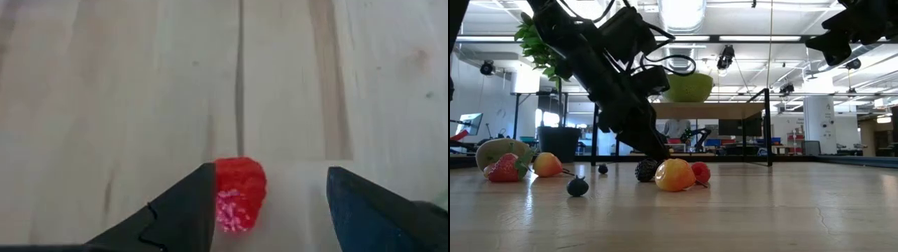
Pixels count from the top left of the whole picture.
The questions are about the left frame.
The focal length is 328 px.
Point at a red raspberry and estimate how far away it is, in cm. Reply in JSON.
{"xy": [239, 194], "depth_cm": 11.3}
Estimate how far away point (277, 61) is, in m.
0.148
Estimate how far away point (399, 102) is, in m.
0.136
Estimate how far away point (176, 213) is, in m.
0.072
